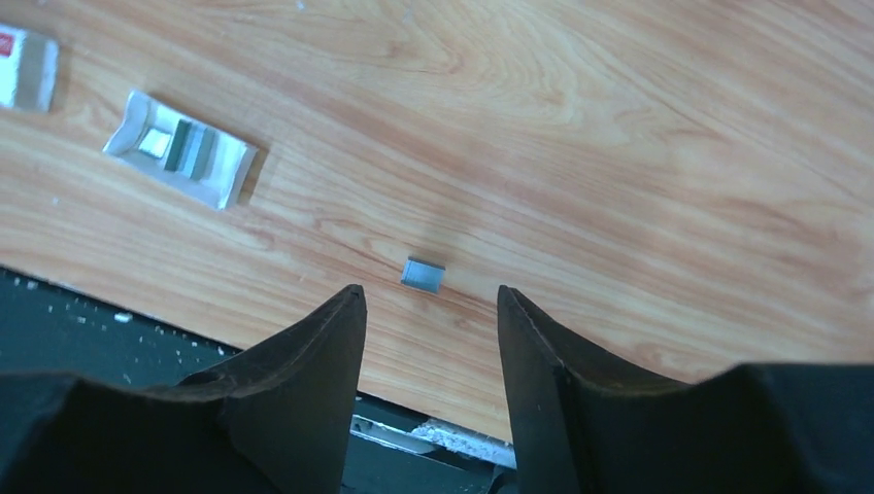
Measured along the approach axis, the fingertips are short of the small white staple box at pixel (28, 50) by 0.087 metres.
